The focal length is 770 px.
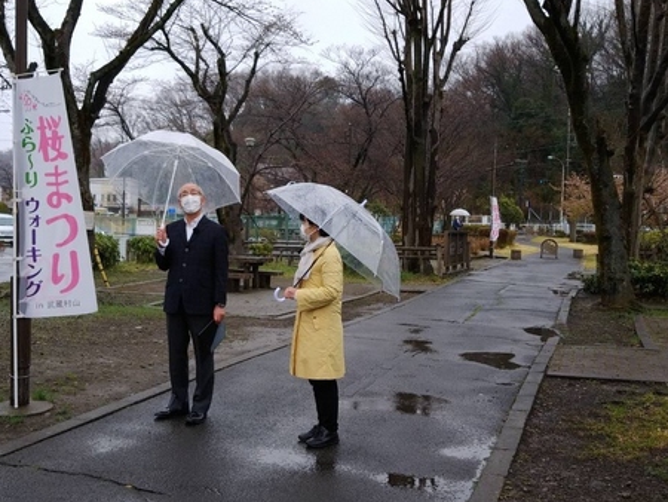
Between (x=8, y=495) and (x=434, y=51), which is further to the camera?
(x=434, y=51)

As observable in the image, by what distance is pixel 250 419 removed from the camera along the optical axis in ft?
21.0

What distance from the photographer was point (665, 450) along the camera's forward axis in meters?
5.64

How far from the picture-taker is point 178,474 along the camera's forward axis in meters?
4.94

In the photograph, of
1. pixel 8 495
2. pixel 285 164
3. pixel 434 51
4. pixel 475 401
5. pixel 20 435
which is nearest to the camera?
pixel 8 495

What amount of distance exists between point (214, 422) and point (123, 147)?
2.84 meters

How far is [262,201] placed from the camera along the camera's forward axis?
49.3 meters

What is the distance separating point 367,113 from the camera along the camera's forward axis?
3157cm

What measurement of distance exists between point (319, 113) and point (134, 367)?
3373 centimetres

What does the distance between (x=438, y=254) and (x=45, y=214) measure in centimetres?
1776

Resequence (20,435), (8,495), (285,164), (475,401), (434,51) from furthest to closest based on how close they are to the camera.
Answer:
(285,164) > (434,51) > (475,401) > (20,435) > (8,495)

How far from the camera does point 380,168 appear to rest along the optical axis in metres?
35.2

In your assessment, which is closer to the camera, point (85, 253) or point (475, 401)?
point (85, 253)

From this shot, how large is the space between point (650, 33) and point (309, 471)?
1543 centimetres

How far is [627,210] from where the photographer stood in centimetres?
1703

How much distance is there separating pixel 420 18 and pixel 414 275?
7532mm

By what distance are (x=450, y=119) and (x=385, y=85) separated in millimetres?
4579

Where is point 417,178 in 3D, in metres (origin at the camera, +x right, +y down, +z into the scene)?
(2.52, -2.19, 23.39)

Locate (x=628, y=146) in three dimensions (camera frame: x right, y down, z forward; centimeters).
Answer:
(614, -220, 1645)

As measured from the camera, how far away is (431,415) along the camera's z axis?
6.80 metres

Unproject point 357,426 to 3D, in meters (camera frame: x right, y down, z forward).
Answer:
(0.18, 1.43, 6.30)

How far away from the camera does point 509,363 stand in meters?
9.49

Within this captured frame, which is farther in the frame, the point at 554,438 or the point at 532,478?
the point at 554,438
